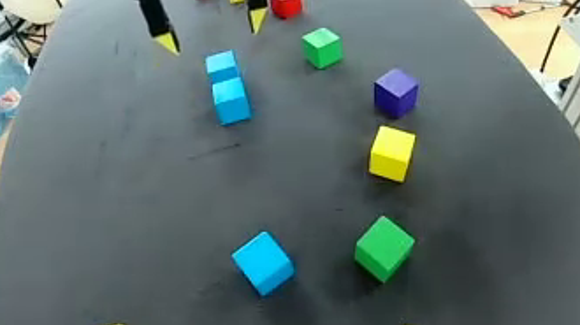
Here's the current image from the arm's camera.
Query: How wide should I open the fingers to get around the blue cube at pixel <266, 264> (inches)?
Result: The blue cube at pixel <266, 264>: about 1.3 in.
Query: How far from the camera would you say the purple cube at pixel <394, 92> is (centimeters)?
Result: Depth: 30.8 cm.
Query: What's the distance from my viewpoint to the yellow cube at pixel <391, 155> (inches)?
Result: Roughly 10.9 in from the viewpoint.
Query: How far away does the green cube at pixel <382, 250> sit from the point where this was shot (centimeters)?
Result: Roughly 24.2 cm from the viewpoint.
